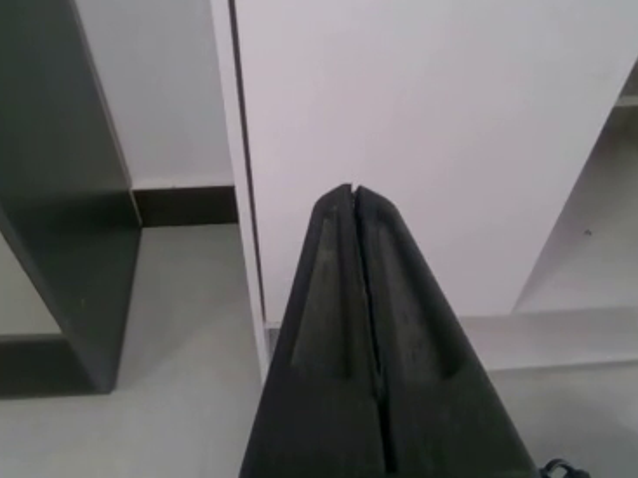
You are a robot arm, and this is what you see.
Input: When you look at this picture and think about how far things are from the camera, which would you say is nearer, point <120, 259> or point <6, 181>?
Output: point <6, 181>
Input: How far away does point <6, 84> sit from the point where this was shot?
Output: 423 millimeters
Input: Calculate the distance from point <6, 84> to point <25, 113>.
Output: 34 millimeters
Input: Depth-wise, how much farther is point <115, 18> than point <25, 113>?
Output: 124 millimeters
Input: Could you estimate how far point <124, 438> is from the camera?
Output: 599 millimeters
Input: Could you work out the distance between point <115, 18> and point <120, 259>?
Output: 277 millimeters
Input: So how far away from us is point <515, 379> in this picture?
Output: 657 millimeters
